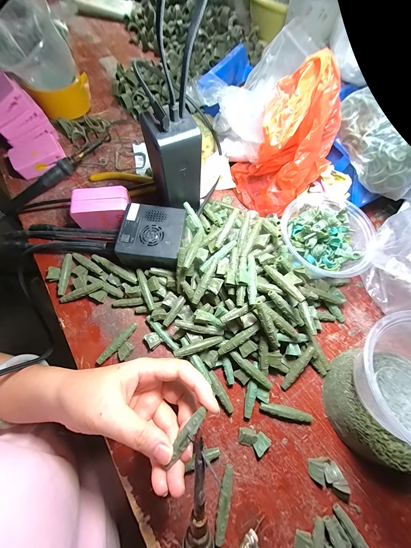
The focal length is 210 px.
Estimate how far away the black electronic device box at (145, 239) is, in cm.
26.5
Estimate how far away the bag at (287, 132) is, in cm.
26.0
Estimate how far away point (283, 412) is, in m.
0.22
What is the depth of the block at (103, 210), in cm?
28.0
